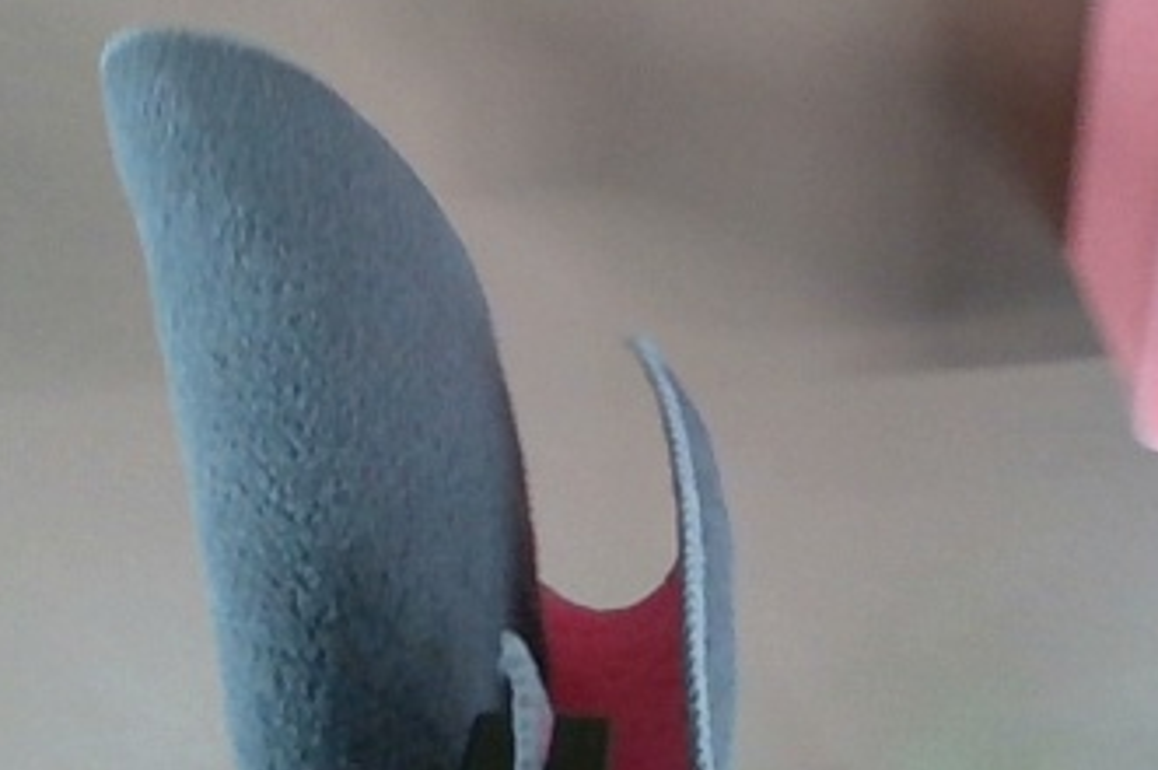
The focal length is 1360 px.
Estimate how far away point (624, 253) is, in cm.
49.3
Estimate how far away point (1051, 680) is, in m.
0.624
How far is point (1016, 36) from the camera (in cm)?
45.9
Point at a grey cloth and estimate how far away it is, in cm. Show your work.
Pixel: (323, 316)
Edges: (192, 486), (512, 428)
Span in pixels = √((512 - 192)² + (486 - 428)²) = 325 px
Actual span ≈ 4.2 cm
Distance from the camera = focal length × actual span / span in pixels = 1360 × 4.2 / 325 = 17.6 cm
